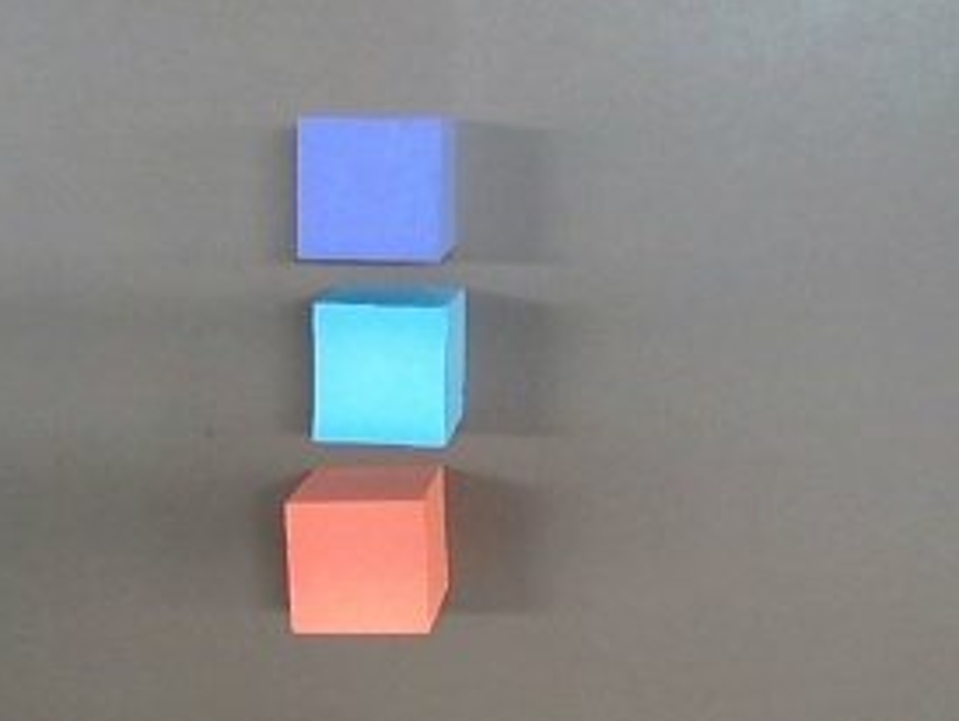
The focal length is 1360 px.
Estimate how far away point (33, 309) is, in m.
0.655
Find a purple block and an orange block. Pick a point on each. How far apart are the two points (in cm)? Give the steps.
Purple block: pixel (376, 183), depth: about 57.3 cm
Orange block: pixel (369, 551), depth: about 59.5 cm
Difference in the image plane: about 16.0 cm
Depth difference = 59.5 - 57.3 = 2.2 cm
Distance = sqrt(difference in the image plane^2 + depth difference^2) = sqrt(16.0^2 + 2.2^2) = 16.2 cm
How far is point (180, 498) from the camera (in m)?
0.662
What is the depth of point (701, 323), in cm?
63.0
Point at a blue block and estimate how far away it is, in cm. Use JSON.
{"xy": [386, 372], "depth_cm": 58.6}
